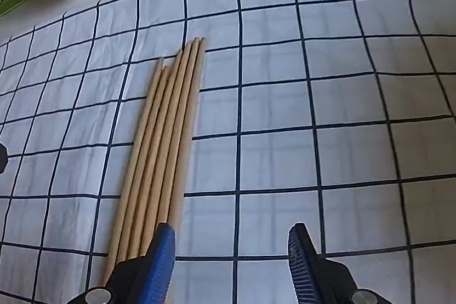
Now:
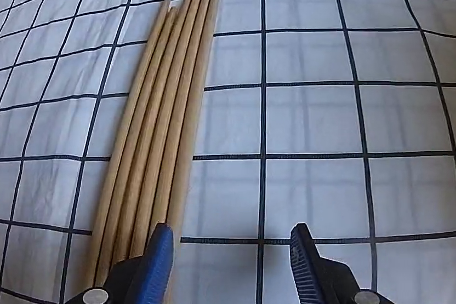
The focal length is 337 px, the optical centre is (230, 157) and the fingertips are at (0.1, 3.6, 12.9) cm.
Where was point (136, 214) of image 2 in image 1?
[141, 239]
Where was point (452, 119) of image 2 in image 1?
[398, 151]
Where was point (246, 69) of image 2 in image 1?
[225, 121]
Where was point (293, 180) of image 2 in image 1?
[261, 210]
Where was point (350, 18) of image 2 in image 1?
[313, 67]
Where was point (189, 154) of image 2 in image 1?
[181, 191]
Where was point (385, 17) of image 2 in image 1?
[344, 63]
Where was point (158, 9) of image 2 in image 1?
[154, 66]
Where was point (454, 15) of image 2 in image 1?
[410, 53]
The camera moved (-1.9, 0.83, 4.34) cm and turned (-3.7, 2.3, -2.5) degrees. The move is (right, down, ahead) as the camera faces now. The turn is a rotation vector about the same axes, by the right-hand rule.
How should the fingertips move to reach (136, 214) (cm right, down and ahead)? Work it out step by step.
In image 1: (141, 239)
Lens distortion: too large to triangulate
Depth by eye: about 14.7 cm
Right of the camera: about -4.3 cm
Down from the camera: about 2.6 cm
From the fingertips = (right, down, depth) - fingertips = (-4.3, 2.6, 14.7) - (0.1, 3.6, 12.9) = (-4.4, -1.0, 1.8) cm
Between the fingers? no
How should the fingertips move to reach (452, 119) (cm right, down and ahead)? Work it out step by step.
In image 1: (398, 151)
Lens distortion: too large to triangulate
Depth by eye: about 14.3 cm
Right of the camera: about 11.2 cm
Down from the camera: about -1.9 cm
From the fingertips = (right, down, depth) - fingertips = (11.2, -1.9, 14.3) - (0.1, 3.6, 12.9) = (11.1, -5.5, 1.4) cm
Between the fingers? no
